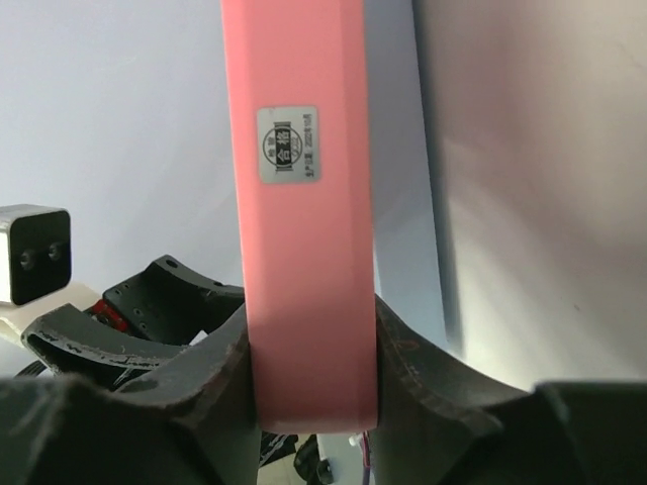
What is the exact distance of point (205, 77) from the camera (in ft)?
1.774

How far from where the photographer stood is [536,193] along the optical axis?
119 mm

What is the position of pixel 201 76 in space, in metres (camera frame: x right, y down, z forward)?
(-0.156, -0.212, 0.539)

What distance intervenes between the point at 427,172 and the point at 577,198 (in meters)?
0.078

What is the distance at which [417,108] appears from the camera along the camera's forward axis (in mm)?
174

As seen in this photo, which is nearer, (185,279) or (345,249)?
(345,249)

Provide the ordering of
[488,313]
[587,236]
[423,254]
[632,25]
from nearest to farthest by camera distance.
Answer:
1. [632,25]
2. [587,236]
3. [488,313]
4. [423,254]

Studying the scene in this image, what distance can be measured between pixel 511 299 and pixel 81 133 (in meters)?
0.565

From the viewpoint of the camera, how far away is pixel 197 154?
0.572 meters

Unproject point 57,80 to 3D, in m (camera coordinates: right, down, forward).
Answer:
(-0.326, -0.198, 0.512)

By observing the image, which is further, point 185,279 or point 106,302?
point 185,279

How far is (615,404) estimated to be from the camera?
0.030 meters

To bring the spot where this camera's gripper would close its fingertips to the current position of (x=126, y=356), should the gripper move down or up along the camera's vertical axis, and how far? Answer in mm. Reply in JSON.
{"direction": "down", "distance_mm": 27}

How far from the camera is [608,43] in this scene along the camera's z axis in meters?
0.090

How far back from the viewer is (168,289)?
0.247 m

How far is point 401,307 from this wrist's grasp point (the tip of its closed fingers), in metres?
0.057

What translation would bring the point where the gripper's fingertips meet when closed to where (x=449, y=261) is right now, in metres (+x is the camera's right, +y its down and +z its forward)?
(0.056, -0.011, 0.027)

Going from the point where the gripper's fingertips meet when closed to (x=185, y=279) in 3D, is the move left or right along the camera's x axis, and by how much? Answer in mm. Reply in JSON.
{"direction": "left", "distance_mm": 77}

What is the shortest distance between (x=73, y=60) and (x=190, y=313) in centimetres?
43.5

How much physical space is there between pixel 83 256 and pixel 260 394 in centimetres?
57.4

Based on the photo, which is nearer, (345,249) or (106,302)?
(345,249)

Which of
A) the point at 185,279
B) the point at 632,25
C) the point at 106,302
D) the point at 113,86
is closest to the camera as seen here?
the point at 632,25

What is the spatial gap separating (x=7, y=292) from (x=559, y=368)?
0.719 feet

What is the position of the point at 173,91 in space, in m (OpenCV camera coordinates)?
(-0.193, -0.193, 0.541)

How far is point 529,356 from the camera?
0.450ft

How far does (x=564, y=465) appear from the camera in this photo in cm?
3.4
